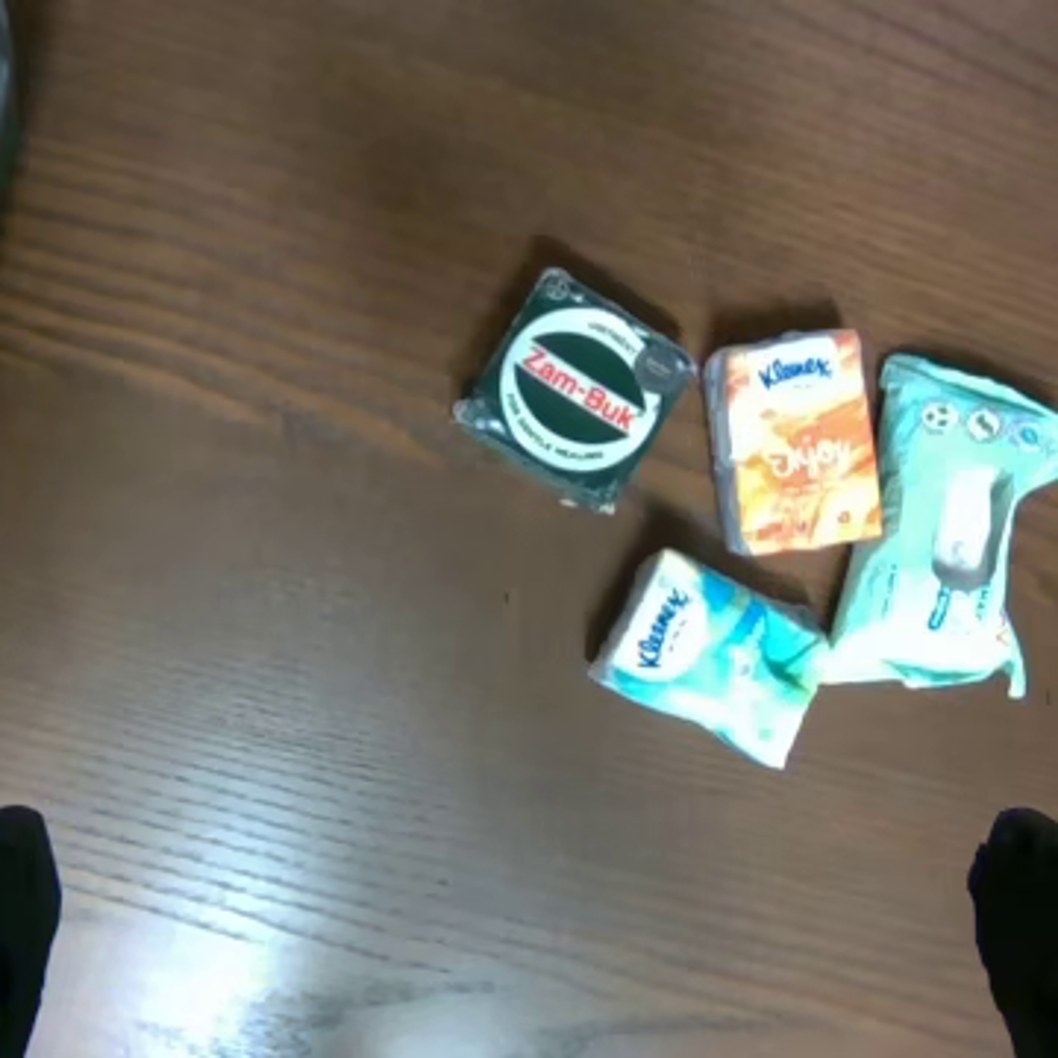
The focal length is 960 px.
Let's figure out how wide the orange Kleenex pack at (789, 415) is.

about 2.1 inches

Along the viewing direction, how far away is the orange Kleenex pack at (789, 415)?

about 12.9 inches

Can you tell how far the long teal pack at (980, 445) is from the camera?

about 13.2 inches

